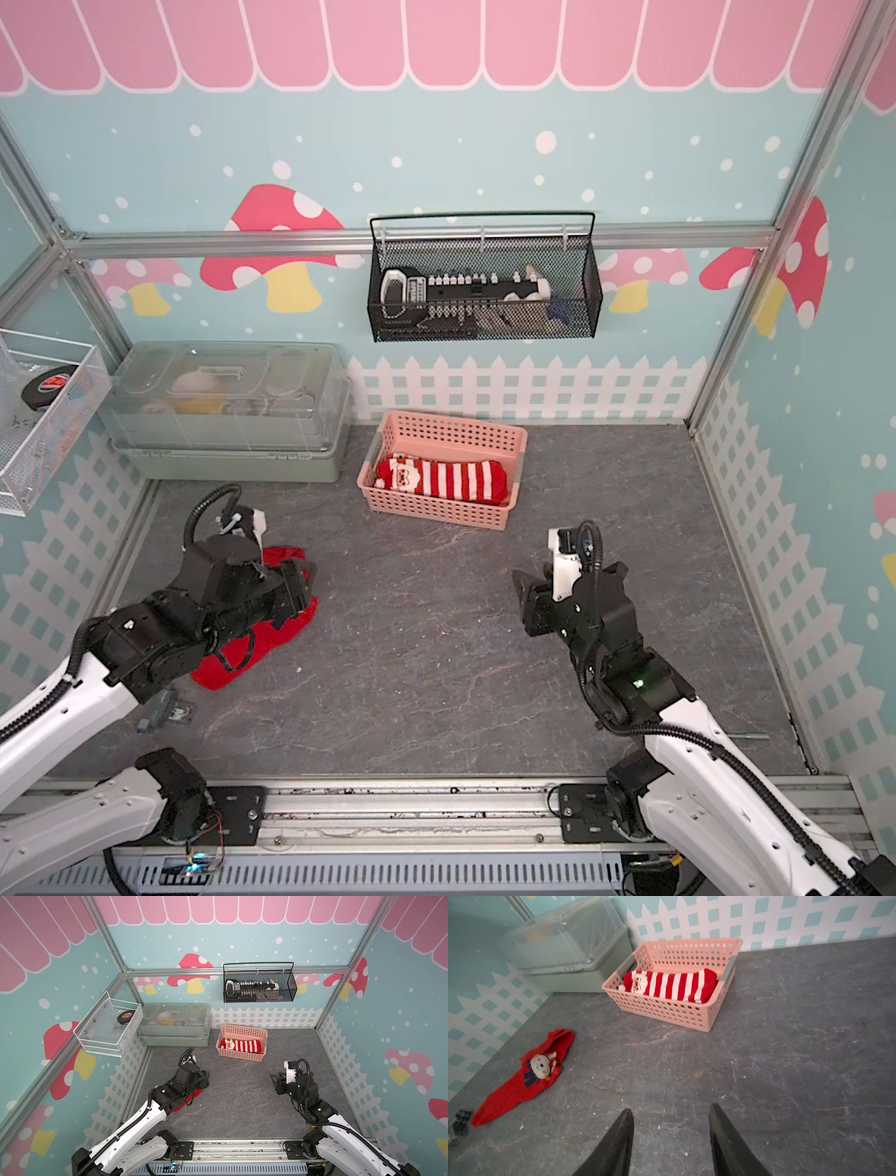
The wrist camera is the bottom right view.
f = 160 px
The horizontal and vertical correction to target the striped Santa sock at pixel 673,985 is 1.0 cm right and 1.0 cm up.
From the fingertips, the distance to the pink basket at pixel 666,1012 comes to 26.7 cm.
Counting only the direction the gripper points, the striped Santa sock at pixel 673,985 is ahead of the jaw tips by 32.4 cm.
